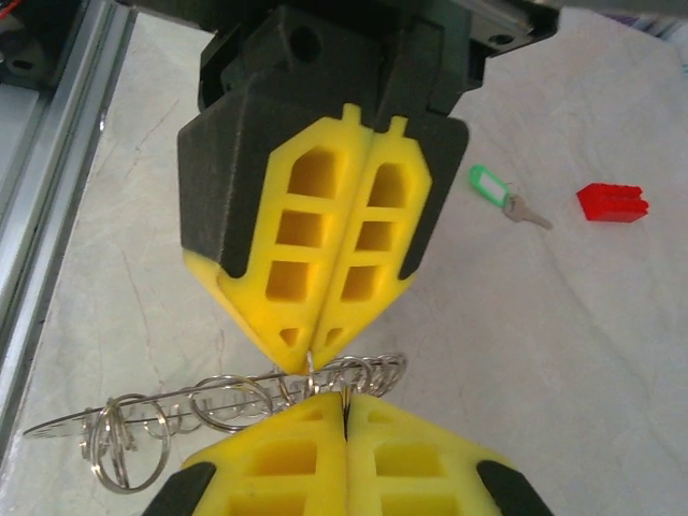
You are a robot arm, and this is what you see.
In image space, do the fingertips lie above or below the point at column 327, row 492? above
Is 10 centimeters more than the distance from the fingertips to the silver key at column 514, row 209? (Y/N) N
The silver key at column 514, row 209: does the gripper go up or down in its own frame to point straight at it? down
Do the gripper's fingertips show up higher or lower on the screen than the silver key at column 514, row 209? lower
